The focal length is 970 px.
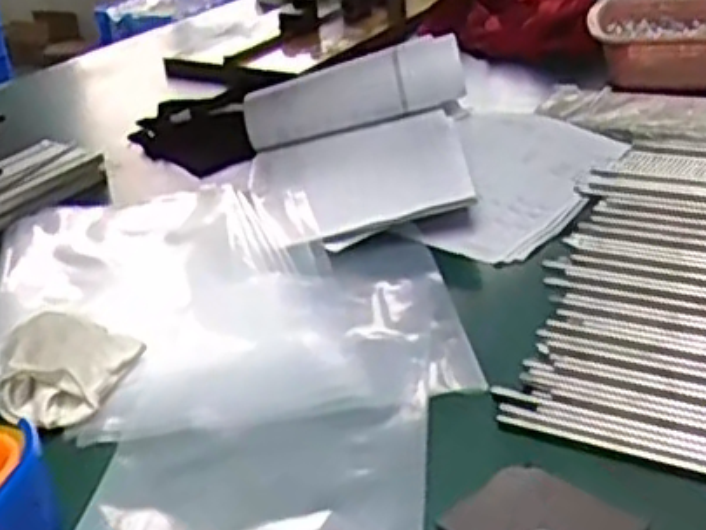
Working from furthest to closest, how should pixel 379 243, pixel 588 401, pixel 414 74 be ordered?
pixel 414 74, pixel 379 243, pixel 588 401

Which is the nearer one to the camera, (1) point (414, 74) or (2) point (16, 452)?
(2) point (16, 452)

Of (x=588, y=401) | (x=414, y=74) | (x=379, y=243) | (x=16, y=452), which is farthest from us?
(x=414, y=74)

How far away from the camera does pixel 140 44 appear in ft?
4.754

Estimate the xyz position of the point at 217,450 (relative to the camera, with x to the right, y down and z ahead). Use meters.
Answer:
(-0.086, 0.117, 0.620)

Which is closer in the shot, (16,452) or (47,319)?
(16,452)

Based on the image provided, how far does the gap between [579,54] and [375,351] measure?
624mm

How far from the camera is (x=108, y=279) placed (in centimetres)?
80.3

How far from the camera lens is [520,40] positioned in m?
1.223

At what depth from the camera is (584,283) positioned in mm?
683

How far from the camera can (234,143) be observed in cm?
111.0

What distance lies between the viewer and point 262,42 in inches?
53.42

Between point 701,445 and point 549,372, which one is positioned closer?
point 701,445

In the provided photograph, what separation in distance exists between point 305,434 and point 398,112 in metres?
0.466

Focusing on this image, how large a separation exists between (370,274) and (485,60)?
0.588 meters

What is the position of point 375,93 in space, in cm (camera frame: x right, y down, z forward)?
(2.3, -17.7, 99.4)

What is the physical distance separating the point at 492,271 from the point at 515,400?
0.186 metres

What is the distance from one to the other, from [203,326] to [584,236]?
28.8 cm

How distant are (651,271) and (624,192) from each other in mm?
87

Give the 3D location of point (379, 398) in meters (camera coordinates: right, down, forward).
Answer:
(0.017, 0.087, 0.647)

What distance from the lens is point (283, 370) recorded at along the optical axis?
68.2cm

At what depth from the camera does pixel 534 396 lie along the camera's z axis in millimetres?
626

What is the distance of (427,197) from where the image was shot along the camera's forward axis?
0.838m
